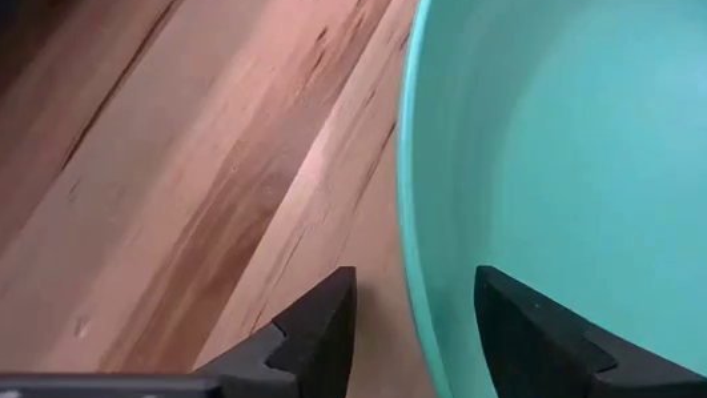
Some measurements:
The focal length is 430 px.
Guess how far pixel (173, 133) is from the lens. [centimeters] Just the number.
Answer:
10.6
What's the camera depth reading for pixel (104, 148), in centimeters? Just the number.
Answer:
10.1
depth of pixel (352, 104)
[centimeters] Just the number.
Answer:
12.2
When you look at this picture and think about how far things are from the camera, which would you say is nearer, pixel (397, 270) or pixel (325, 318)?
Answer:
pixel (325, 318)
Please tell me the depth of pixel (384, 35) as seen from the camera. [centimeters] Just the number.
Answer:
12.8
